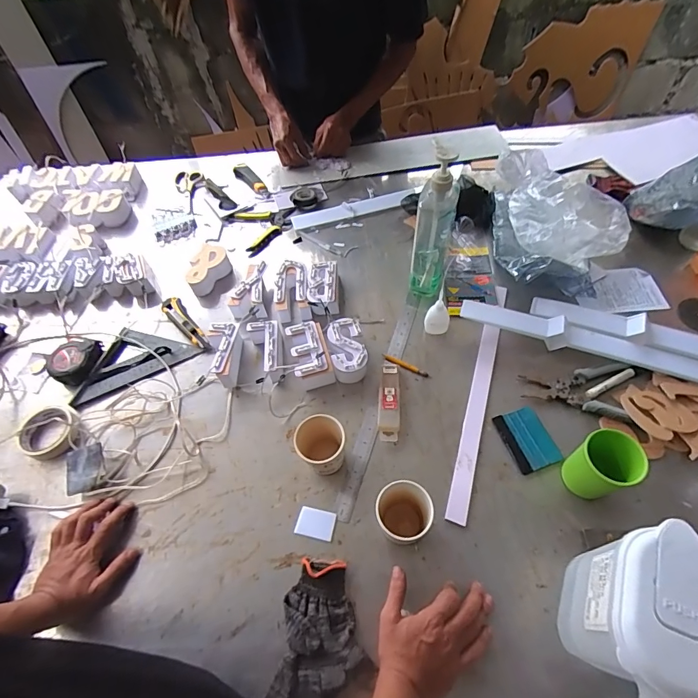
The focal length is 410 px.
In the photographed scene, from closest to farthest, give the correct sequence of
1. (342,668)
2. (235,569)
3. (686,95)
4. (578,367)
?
(342,668) < (235,569) < (578,367) < (686,95)

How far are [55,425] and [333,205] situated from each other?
748 mm

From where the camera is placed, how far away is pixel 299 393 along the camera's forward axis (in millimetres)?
729

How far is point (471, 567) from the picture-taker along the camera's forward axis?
1.871 ft

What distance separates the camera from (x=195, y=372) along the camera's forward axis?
77.8cm

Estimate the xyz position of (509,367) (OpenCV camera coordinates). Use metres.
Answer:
(0.286, 0.032, 0.729)

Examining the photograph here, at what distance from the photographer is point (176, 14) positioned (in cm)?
157.9

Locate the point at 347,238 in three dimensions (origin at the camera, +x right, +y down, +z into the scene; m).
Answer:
(-0.004, -0.261, 0.967)

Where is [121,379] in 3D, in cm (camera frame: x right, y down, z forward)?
(-42.8, 5.7, 77.0)

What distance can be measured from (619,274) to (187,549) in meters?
0.949

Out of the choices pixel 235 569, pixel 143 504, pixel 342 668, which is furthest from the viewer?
pixel 143 504

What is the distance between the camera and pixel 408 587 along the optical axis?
0.564 metres

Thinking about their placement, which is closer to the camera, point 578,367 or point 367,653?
point 367,653

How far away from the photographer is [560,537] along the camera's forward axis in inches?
23.02

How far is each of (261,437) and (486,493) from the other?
1.216 ft

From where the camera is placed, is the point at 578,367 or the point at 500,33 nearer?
the point at 578,367

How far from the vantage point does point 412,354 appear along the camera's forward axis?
76.7 centimetres

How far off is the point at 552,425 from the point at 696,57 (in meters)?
2.066

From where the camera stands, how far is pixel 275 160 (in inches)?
44.49

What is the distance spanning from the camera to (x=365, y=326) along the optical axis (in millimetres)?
814

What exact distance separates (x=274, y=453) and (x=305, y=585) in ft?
0.657

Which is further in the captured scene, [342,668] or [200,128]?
[200,128]

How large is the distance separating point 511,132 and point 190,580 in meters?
1.312
